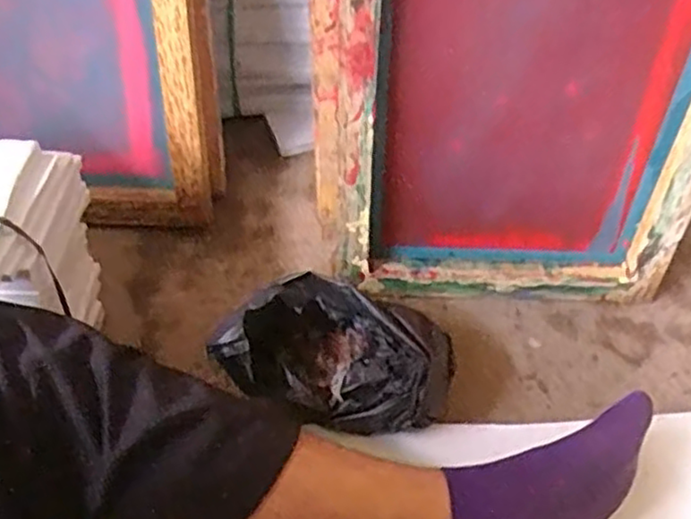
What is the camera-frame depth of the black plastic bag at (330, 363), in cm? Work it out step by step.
Opposite edges: (224, 321), (443, 409)
True span across the view ≈ 23.4 cm
Apparent span = √((443 − 224)² + (409 − 321)²) = 236 px
Focal length ≈ 690 px
Depth = focal length × true span / apparent span = 690 × 23.4 / 236 = 68.4 cm
